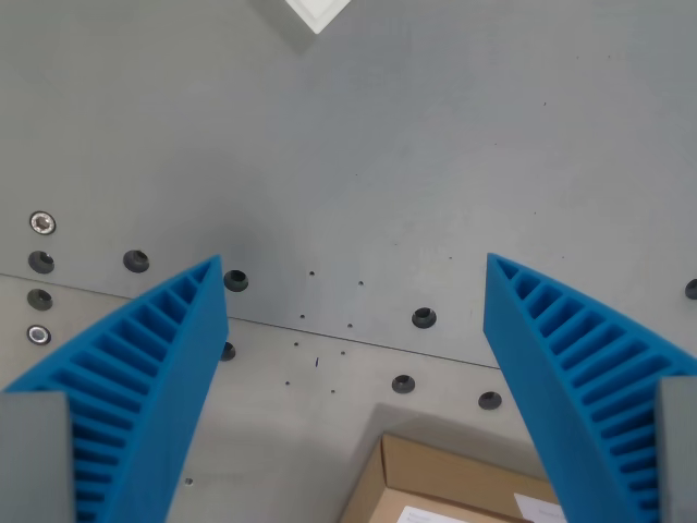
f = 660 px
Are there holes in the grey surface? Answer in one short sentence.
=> Yes, the grey surface has several holes in it.
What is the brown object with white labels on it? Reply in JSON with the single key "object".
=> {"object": "cardboard box"}
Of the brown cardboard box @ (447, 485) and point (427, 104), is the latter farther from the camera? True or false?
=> False
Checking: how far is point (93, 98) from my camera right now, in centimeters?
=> 41.6
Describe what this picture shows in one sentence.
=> Two blue ribbed gripper fingers reach over a grey metal surface with drilled holes, with a cardboard box at the bottom edge and the corner of a white object at the top.
